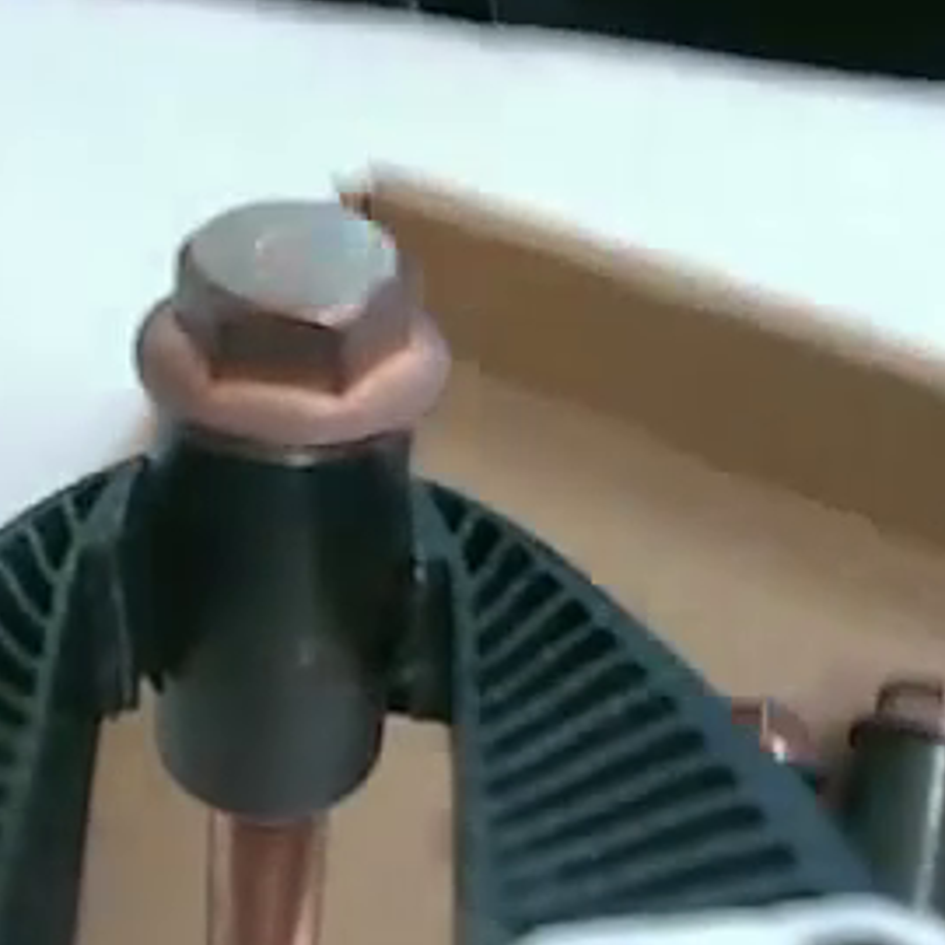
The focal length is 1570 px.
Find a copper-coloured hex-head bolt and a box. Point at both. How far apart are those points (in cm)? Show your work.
Copper-coloured hex-head bolt: pixel (292, 337), depth ≈ 11.3 cm
Box: pixel (827, 509), depth ≈ 27.5 cm
Gap in the image plane ≈ 9.6 cm
Depth gap = 27.5 - 11.3 = 16.2 cm
Total distance = √(gap in the image plane² + depth gap²) = √(9.6² + 16.2²) = 18.8 cm
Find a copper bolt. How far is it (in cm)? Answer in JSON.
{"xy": [260, 869], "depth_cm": 13.7}
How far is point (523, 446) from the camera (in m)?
0.29
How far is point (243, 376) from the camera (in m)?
0.12
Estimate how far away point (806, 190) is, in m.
0.34
